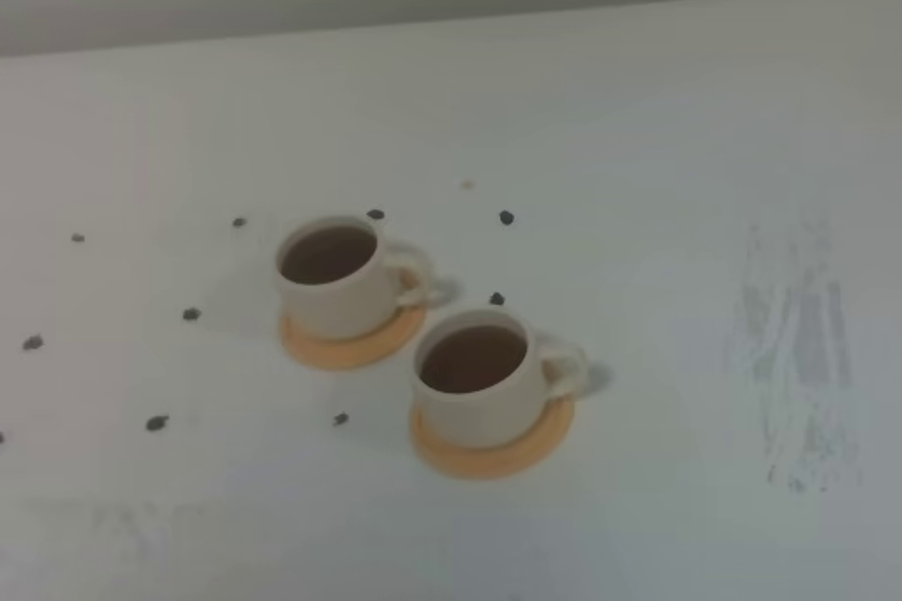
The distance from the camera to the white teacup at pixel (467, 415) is 43.1 cm.
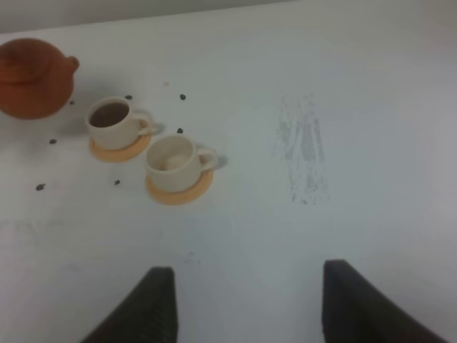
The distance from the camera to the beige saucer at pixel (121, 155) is 49.7 cm.
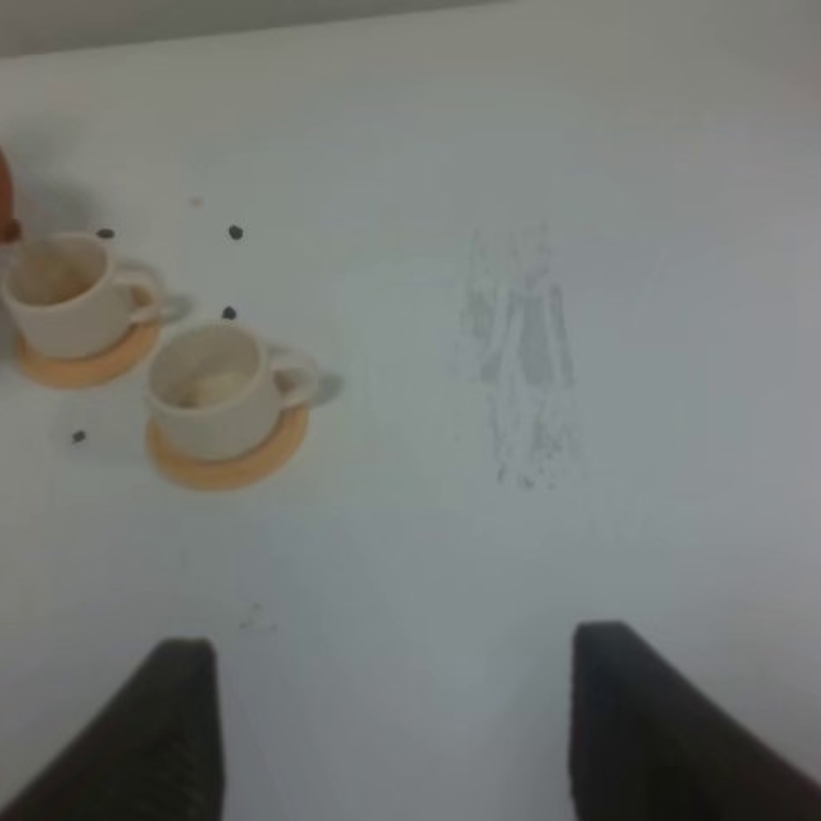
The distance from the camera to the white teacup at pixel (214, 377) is 47.1 cm.
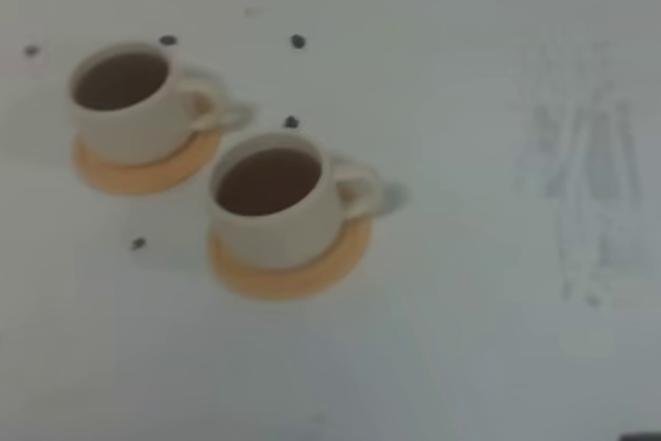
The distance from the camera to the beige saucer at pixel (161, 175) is 50.2 cm.
